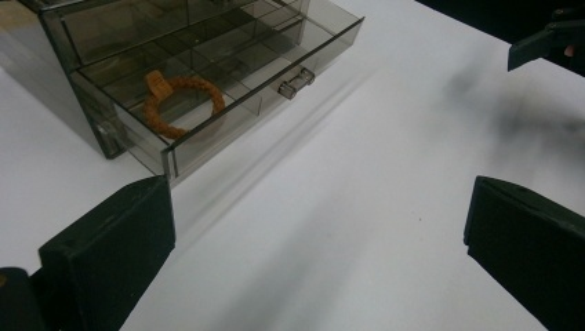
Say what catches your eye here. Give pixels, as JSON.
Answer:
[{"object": "orange braided bracelet", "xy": [181, 101]}, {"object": "small clear handle", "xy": [297, 82]}]

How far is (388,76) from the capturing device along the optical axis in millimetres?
339

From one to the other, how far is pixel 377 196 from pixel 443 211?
0.06 m

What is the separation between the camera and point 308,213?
0.711ft

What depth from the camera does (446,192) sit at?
25.2 centimetres

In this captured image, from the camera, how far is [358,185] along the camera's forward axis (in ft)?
0.79

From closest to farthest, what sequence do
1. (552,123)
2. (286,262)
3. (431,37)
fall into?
1. (286,262)
2. (552,123)
3. (431,37)

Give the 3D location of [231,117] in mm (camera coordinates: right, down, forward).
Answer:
(-37, -29, 180)

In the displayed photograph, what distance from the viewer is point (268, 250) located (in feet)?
0.64

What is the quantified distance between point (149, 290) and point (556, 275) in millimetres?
179

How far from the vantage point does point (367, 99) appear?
0.31 m

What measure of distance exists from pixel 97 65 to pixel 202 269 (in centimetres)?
13.0

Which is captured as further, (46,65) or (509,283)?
(46,65)

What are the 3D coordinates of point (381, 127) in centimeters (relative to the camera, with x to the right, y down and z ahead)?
(8.5, -3.6, 28.6)

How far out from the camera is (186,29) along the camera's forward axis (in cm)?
19.8

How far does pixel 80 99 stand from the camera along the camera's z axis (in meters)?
0.17

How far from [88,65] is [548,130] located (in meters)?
0.43

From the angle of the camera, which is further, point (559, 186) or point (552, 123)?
point (552, 123)
